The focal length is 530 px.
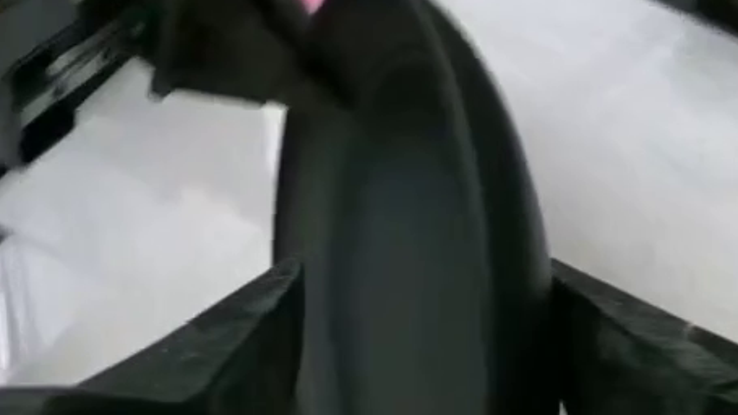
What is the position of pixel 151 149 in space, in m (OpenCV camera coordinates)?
(-0.182, -0.048, 0.439)

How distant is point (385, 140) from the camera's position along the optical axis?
0.169m

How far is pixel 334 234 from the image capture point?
0.645ft

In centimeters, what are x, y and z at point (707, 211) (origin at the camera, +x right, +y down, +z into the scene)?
(14.7, 0.2, 22.5)

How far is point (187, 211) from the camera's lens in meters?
0.385

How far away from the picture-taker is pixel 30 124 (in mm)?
164

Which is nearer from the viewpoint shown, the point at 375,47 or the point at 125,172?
the point at 375,47

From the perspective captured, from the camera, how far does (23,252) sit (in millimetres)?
458

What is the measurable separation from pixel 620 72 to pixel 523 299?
0.236 meters

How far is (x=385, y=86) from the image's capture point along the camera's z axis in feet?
0.547

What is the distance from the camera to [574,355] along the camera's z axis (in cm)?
8.8

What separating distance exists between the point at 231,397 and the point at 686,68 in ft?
0.904

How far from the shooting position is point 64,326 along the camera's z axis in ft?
1.281

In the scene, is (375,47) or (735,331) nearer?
(375,47)

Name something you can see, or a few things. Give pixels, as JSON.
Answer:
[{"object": "plate", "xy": [411, 243]}]

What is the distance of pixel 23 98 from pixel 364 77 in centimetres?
10.4

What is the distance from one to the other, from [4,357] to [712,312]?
472 mm

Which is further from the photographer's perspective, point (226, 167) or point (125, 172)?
point (125, 172)
